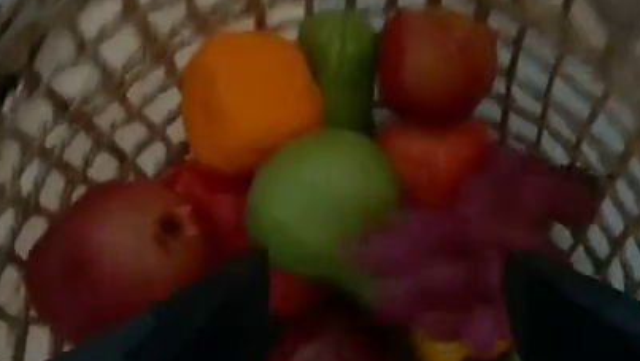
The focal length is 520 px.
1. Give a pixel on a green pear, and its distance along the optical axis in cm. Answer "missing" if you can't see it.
x=312, y=188, 21.0 centimetres
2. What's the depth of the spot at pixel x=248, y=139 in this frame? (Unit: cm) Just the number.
23.4
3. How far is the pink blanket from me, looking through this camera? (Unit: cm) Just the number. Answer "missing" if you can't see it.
missing
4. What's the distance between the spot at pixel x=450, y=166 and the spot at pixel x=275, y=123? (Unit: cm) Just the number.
8.2
